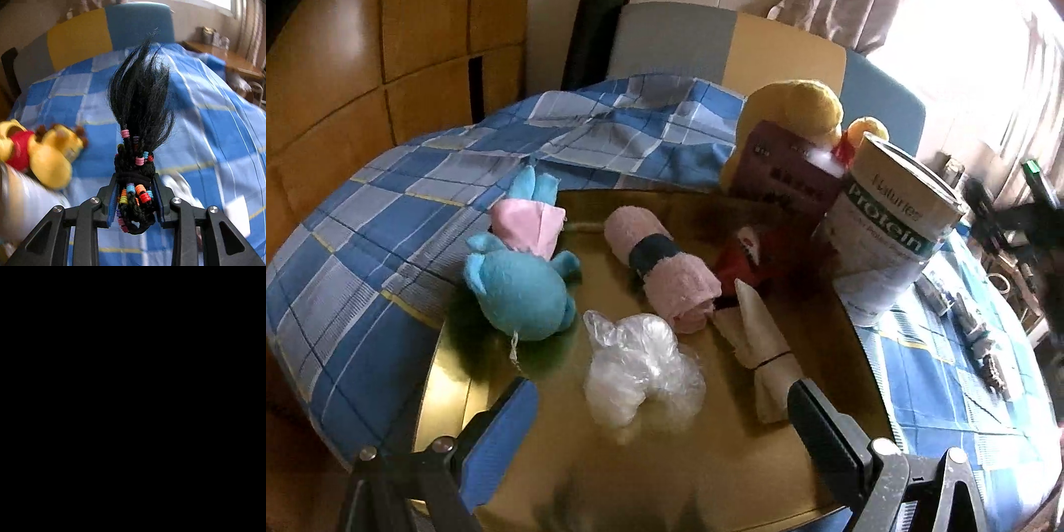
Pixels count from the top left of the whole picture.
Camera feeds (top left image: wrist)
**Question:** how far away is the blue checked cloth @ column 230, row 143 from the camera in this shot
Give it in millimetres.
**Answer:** approximately 249 millimetres

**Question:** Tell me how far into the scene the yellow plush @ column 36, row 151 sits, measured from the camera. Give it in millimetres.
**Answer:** approximately 179 millimetres

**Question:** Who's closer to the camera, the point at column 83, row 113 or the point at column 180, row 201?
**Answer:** the point at column 180, row 201

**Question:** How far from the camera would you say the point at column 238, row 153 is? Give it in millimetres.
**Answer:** approximately 230 millimetres

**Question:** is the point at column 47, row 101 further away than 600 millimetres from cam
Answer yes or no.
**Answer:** no

